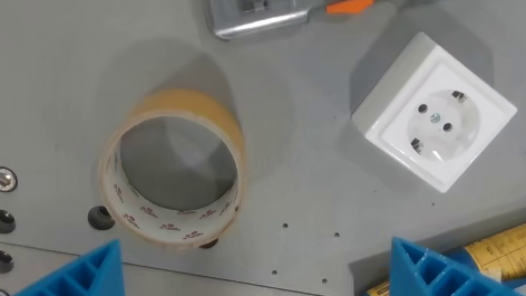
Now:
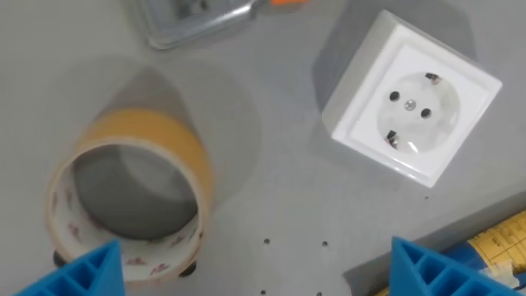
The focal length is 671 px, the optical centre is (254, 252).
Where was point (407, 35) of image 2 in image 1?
[443, 55]
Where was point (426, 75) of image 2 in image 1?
[453, 93]
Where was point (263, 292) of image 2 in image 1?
[274, 271]
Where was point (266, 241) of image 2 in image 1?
[285, 226]
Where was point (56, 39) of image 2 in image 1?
[126, 16]
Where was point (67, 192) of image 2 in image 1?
[115, 156]
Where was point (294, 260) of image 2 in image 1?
[307, 246]
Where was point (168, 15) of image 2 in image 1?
[234, 9]
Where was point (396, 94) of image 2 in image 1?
[424, 107]
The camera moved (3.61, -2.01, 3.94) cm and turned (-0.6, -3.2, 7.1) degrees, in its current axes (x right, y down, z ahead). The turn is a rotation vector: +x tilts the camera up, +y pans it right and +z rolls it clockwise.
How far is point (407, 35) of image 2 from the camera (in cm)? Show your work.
In image 1: (443, 55)
Lens distortion: small
With the camera's turn undone = (443, 55) rotated by (0.6, 3.2, -7.1) degrees = (458, 19)
Shift in x = 458 - 407 = 51 px
Pixels from centre = 458 - 254 = 204 px
Depth = (focal length * move right - pixels from centre * move ahead) / shift = (671 * 3.61 - 204 * 3.94) / 51 = (2422.31 - 803.76) / 51 = 1618.55 / 51 = 31.7 cm
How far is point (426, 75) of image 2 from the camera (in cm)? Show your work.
In image 1: (453, 93)
Lens distortion: small
With the camera's turn undone = (453, 93) rotated by (0.6, 3.2, -7.1) degrees = (473, 56)
Shift in x = 473 - 426 = 47 px
Pixels from centre = 473 - 254 = 219 px
Depth = (focal length * move right - pixels from centre * move ahead) / shift = (671 * 3.61 - 219 * 3.94) / 47 = (2422.31 - 862.86) / 47 = 1559.45 / 47 = 33.2 cm
